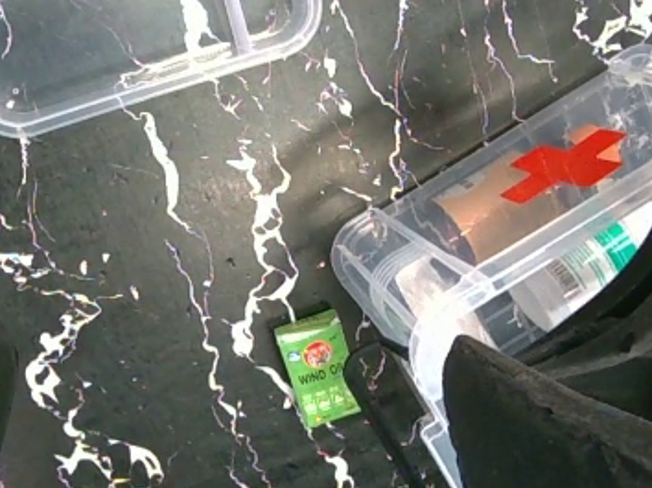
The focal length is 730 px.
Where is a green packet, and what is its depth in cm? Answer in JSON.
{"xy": [314, 347], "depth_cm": 37.2}
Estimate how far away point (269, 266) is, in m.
0.376
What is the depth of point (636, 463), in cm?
8.0
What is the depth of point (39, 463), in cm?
38.9
